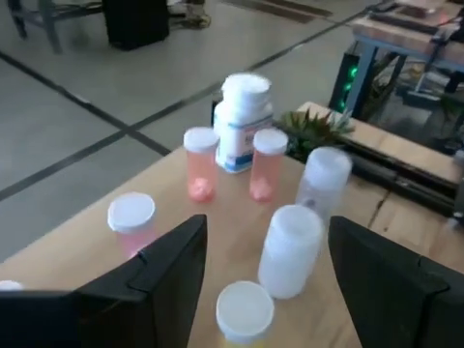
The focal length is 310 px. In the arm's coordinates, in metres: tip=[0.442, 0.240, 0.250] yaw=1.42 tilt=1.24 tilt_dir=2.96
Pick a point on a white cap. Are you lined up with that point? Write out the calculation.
White cap: at (245, 308)
Going straight down, the gripper lands at: (258, 310)
Offset right in the image ~ -0.006 m
Offset up in the image ~ 0.000 m
Image right, in the arm's axes = (cos(yaw), sin(yaw)) = (cos(1.42), sin(1.42)) = (0.150, 0.989)
Image up, in the arm's axes = (-sin(yaw), cos(yaw)) = (-0.989, 0.150)
Move = offset right * image right + offset up * image up = -0.006 * (0.150, 0.989) + 0.000 * (-0.989, 0.150) = (-0.001, -0.006) m
Goal = tip + move = (0.442, 0.240) + (-0.001, -0.006) = (0.441, 0.234) m
Length of the move = sqrt((-0.001)**2 + (-0.006)**2) = 0.006 m
Lined up (within 0.02 m)? 0.006 < 0.02, so yes
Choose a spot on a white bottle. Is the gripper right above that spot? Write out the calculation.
White bottle: at (245, 110)
Going straight down, the gripper lands at: (258, 310)
Offset right in the image ~ -0.007 m
Offset up in the image ~ 0.174 m
Image right, in the arm's axes = (cos(yaw), sin(yaw)) = (cos(1.42), sin(1.42)) = (0.150, 0.989)
Image up, in the arm's axes = (-sin(yaw), cos(yaw)) = (-0.989, 0.150)
Move = offset right * image right + offset up * image up = -0.007 * (0.150, 0.989) + 0.174 * (-0.989, 0.150) = (-0.173, 0.019) m
Goal = tip + move = (0.442, 0.240) + (-0.173, 0.019) = (0.269, 0.259) m
Length of the move = sqrt((-0.173)**2 + 0.019**2) = 0.174 m
Lined up (within 0.02 m)? 0.174 >= 0.02, so no
